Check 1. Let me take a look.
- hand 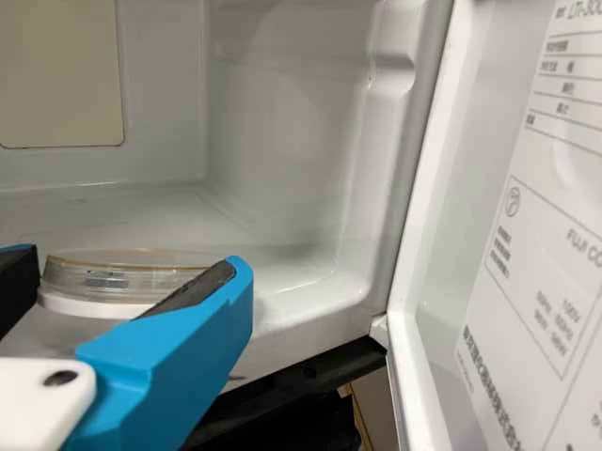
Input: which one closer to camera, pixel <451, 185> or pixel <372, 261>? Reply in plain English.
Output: Pixel <451, 185>, I think.
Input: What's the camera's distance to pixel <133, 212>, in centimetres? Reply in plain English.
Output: Roughly 36.6 cm from the viewpoint.
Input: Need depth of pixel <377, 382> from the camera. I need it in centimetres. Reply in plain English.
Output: I'd estimate 30.0 cm.
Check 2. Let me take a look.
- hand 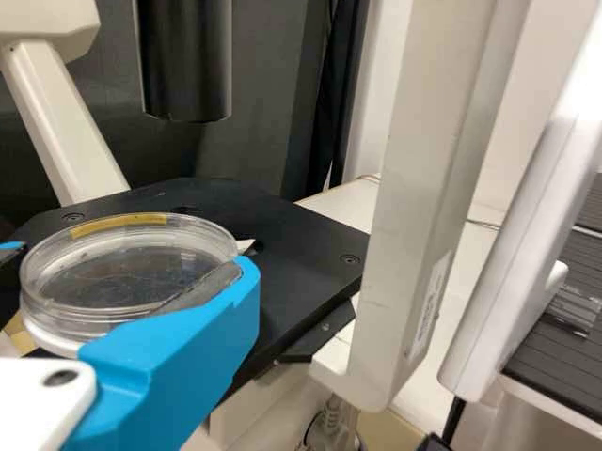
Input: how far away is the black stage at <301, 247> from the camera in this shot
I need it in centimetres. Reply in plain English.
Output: Roughly 25.9 cm.
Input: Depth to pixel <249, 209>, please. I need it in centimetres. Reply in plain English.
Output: Depth: 29.6 cm.
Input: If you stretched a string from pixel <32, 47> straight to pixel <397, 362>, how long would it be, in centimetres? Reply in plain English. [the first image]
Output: Around 36.0 cm.
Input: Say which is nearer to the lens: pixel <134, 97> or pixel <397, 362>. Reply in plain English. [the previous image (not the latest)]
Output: Should be pixel <397, 362>.
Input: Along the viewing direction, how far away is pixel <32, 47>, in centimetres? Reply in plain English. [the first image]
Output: It's 33.9 cm away.
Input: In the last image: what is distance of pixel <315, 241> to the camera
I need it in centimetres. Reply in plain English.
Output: Approximately 26.7 cm.
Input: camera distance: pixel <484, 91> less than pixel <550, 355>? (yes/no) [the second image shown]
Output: Yes
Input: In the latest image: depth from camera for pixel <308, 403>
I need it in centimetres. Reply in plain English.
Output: Looks like 23.4 cm.
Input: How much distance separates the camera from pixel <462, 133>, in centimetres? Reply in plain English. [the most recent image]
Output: About 12.7 cm from the camera.
